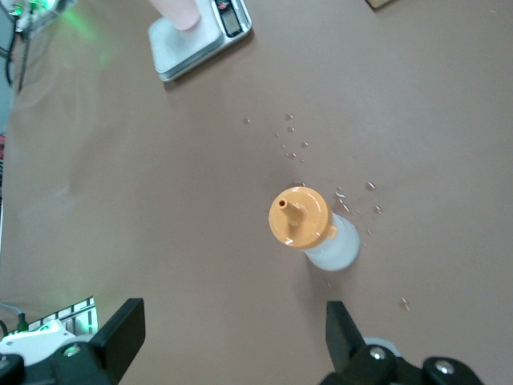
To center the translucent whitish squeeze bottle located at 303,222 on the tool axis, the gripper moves five centimetres right and two centimetres up.
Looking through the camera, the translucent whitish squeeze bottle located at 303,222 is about twenty-six centimetres away.
